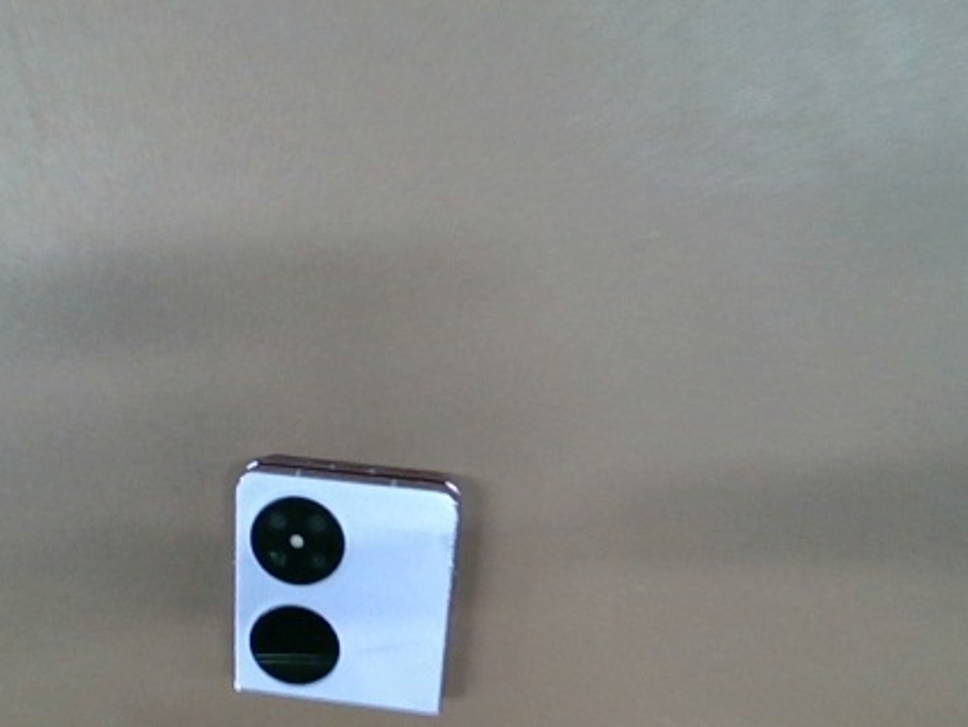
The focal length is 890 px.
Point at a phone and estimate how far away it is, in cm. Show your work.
Position in the image: (345, 585)
Edges: (235, 573), (450, 596)
Apparent span = √((450 - 235)² + (596 - 573)²) = 216 px
Actual span ≈ 7.2 cm
Distance from the camera = focal length × actual span / apparent span = 890 × 7.2 / 216 = 29.7 cm
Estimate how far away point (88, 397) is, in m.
0.303
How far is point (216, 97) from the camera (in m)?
0.267
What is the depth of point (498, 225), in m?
0.268
